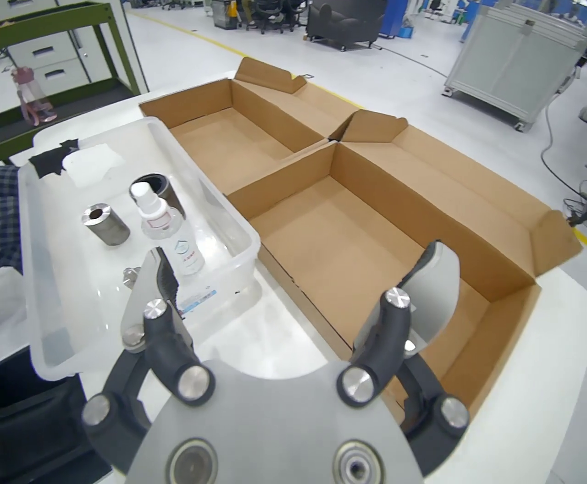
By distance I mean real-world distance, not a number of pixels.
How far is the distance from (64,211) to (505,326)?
2.009 ft

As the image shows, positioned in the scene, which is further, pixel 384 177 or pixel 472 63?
pixel 472 63

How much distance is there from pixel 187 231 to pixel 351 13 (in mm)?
4075

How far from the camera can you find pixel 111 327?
254mm

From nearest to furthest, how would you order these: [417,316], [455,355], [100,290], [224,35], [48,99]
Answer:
1. [417,316]
2. [455,355]
3. [100,290]
4. [48,99]
5. [224,35]

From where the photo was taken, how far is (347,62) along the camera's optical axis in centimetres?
281.6

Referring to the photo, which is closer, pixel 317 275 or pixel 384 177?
pixel 317 275

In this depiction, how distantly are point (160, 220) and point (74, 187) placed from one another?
239 millimetres

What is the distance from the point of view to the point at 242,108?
0.511 meters

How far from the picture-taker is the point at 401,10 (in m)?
3.432

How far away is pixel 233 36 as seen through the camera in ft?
10.796

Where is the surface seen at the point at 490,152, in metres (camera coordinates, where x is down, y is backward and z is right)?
(-0.675, -1.681, 1.722)

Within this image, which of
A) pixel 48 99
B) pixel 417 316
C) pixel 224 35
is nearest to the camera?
pixel 417 316

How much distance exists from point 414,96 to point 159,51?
10.589 ft

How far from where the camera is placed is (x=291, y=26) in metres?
3.711

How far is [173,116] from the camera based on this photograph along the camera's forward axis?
1.543ft

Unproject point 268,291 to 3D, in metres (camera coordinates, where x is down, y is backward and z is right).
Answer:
(0.074, -0.283, -0.019)

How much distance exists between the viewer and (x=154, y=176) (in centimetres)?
29.8

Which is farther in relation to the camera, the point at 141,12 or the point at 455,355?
the point at 141,12

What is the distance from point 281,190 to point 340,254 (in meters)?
0.134

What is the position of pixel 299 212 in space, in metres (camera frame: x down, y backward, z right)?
(-0.034, -0.354, 0.024)

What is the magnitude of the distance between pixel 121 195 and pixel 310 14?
4.326 m

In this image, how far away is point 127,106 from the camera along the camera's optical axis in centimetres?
54.6
